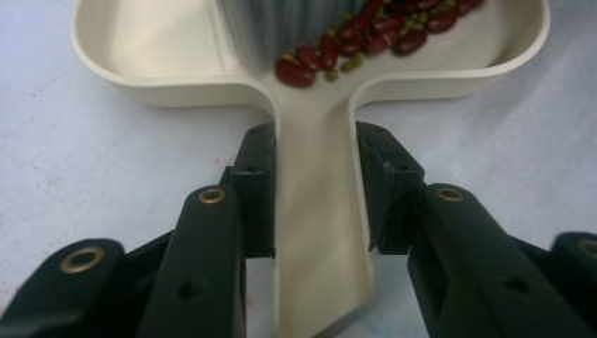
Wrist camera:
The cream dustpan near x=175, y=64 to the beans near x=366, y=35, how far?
Approximately 3 in.
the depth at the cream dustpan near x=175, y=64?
5 in, roughly.
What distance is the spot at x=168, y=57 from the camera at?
Maybe 5 in.
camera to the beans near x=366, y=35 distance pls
5 in or so.
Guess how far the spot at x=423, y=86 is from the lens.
It's about 4 in away.
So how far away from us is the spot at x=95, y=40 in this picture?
It's about 4 in away.
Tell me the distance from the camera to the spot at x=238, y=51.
5 in.
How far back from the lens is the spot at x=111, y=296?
Somewhere near 2 in.
